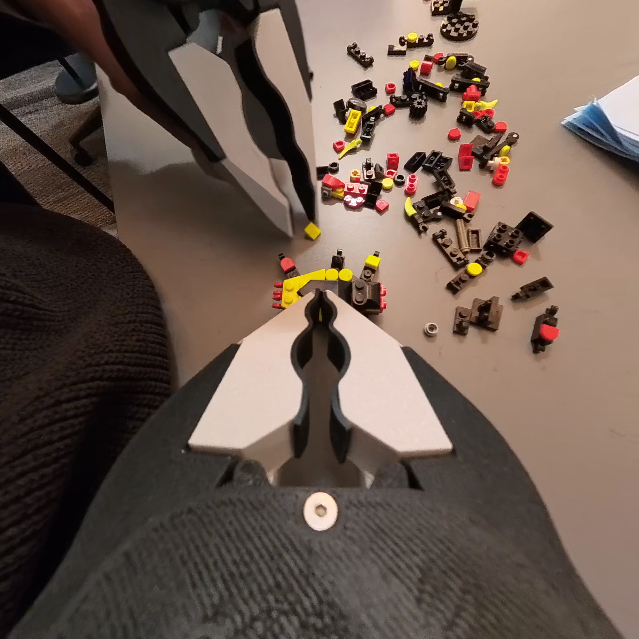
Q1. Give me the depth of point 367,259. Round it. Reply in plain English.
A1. The range from the camera to point 367,259 is 0.17 metres.

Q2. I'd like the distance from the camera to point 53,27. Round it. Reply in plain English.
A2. The distance between the lens and point 53,27 is 0.13 metres.

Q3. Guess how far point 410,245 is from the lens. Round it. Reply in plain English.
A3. The depth of point 410,245 is 0.19 metres.

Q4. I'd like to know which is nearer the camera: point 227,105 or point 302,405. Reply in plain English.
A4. Of point 227,105 and point 302,405, the shallower in depth is point 302,405.

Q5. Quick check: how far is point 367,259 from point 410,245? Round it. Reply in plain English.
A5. Point 367,259 and point 410,245 sit about 0.04 metres from each other.

